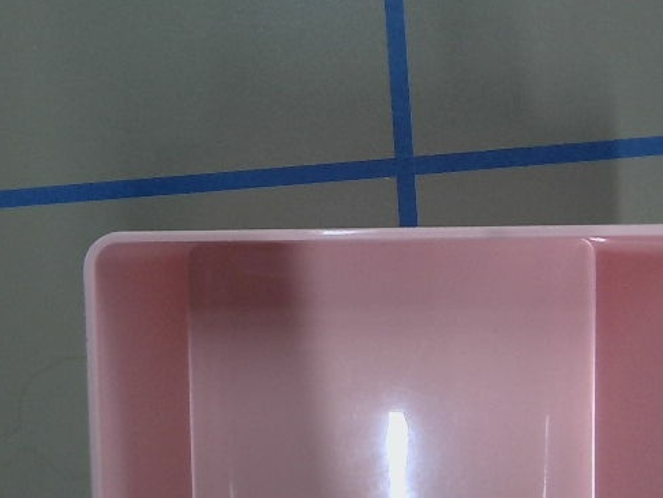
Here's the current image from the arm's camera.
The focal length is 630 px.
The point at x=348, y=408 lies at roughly thirty-five centimetres from the camera.
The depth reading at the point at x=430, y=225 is thirty-four centimetres.
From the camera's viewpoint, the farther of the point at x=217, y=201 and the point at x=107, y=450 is the point at x=217, y=201.
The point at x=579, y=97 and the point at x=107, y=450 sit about twenty-nine centimetres from each other.
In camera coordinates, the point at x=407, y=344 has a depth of thirty-five centimetres.
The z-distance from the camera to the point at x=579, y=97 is thirty-three centimetres.
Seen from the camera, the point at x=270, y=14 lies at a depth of thirty-four centimetres.
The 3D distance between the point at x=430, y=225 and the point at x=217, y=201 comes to twelve centimetres.
